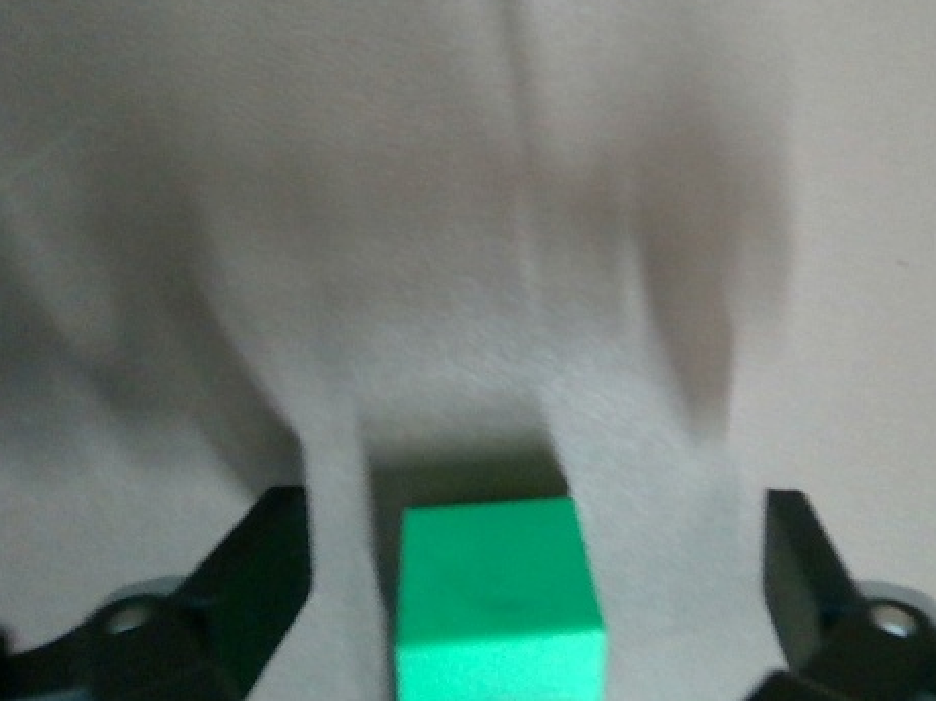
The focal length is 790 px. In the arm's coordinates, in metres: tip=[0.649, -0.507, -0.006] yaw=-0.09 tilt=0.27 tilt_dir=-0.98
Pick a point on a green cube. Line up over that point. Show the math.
Green cube: at (496, 610)
Where the gripper would land: (539, 541)
Gap right in the picture ≈ -0.010 m
Gap up in the picture ≈ 0.009 m (measured parallel to the ground, though from here the point appears below the landing spot)
Picture right, in the arm's axes = (cos(yaw), sin(yaw)) = (cos(-0.09), sin(-0.09)) = (0.996, -0.090)
Picture up, in the arm's axes = (-sin(yaw), cos(yaw)) = (0.090, 0.996)
Move = gap right × picture right + gap up × picture up = -0.010 × (0.996, -0.090) + 0.009 × (0.090, 0.996) = (-0.009, 0.010) m
Target = tip + move = (0.649, -0.507) + (-0.009, 0.010) = (0.640, -0.497) m
Distance to move = √((-0.009)² + 0.010²) = 0.013 m
Lined up before the move (within 0.02 m)? 0.013 < 0.02, so yes
